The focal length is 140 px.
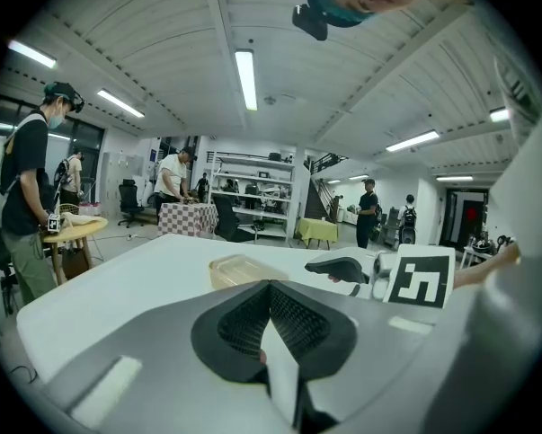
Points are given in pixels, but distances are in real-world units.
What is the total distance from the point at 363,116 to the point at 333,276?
11.030 ft

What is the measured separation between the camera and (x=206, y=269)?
35.6cm

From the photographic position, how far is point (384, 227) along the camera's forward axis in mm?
4348

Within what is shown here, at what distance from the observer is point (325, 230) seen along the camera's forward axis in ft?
8.83

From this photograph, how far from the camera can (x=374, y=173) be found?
471.4cm

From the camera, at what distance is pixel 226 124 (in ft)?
10.71

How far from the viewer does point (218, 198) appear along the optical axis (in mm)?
1677

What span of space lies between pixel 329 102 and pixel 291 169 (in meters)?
1.90

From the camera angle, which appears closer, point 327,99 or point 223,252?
point 223,252

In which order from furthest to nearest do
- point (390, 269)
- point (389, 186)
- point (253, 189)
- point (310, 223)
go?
point (389, 186) → point (253, 189) → point (310, 223) → point (390, 269)

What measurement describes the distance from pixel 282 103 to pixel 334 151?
2231mm

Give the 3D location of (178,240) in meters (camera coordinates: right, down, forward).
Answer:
(-0.378, 0.095, 0.491)

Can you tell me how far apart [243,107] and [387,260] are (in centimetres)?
318.2

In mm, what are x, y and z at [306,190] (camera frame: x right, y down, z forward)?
(1509, -1167, 5693)

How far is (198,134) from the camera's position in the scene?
11.082 feet

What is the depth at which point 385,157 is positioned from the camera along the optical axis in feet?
10.69

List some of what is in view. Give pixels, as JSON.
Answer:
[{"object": "container", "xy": [240, 270]}]

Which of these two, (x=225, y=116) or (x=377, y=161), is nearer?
(x=225, y=116)
